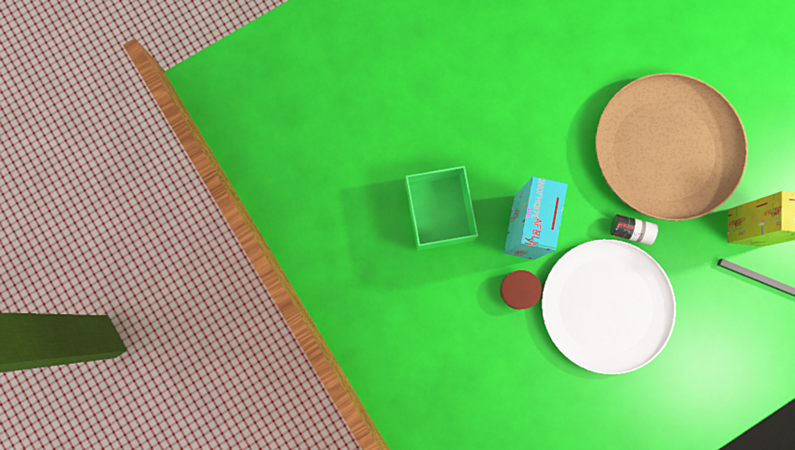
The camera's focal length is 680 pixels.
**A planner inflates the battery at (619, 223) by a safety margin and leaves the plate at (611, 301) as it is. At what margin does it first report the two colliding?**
About 0.6 cm.

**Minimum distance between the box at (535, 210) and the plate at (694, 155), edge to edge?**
About 9.1 cm.

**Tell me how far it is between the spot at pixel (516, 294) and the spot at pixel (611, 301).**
About 15.1 cm.

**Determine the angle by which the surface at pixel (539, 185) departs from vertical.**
About 90°.

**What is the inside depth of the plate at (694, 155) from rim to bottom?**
About 3.0 cm.

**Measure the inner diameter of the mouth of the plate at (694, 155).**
About 22.7 cm.

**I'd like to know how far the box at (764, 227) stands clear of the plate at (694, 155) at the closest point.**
About 1.7 cm.

